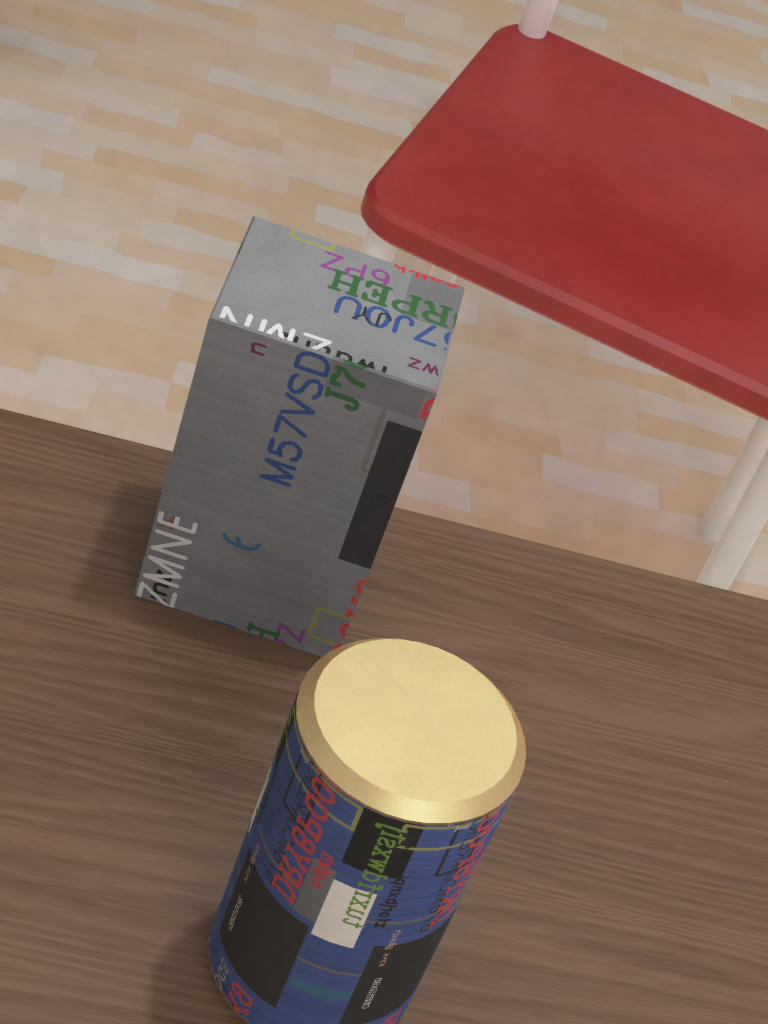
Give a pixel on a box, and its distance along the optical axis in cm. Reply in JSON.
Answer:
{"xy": [296, 436], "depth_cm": 66.4}

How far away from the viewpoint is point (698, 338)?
1636mm

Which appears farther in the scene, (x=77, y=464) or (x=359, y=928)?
(x=77, y=464)

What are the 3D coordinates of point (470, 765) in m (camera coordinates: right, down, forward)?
(0.023, 0.069, 0.543)

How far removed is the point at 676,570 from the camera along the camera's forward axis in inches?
84.34

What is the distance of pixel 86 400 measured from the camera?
208.2 centimetres

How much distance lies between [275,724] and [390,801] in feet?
0.576

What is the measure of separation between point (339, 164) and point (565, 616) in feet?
6.002

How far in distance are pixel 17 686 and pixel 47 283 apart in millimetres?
1576

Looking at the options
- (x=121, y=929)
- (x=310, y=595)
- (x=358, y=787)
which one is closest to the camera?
(x=358, y=787)

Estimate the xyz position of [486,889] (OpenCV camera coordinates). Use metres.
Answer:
(0.034, 0.127, 0.671)

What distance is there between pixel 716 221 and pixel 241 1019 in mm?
1286

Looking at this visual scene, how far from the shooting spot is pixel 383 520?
681 mm

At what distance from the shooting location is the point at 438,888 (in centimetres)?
55.5

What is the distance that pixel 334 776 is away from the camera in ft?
1.742

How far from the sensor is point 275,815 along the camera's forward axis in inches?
22.02

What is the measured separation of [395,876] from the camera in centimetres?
54.4

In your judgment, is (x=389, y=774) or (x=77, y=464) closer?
(x=389, y=774)
